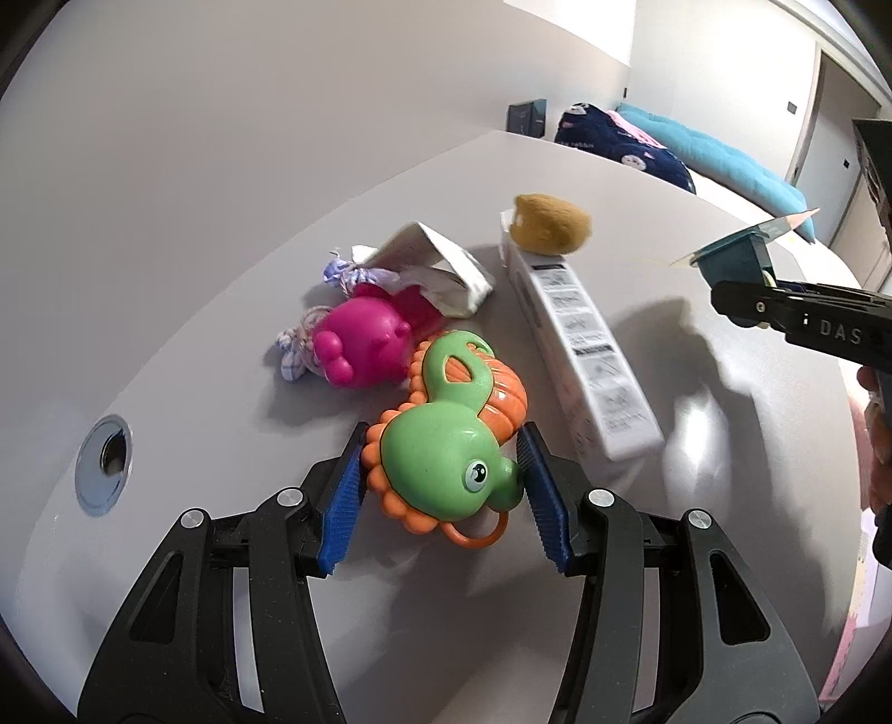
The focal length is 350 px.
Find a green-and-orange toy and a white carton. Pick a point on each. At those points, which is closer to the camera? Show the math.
Green-and-orange toy: pixel (435, 463), depth ≈ 9.0 cm
White carton: pixel (611, 421), depth ≈ 11.5 cm
Comparison: 9.0 < 11.5
Closer to the camera: green-and-orange toy
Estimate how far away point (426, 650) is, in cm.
8.6
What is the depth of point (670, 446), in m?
0.135
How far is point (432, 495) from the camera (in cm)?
8.8
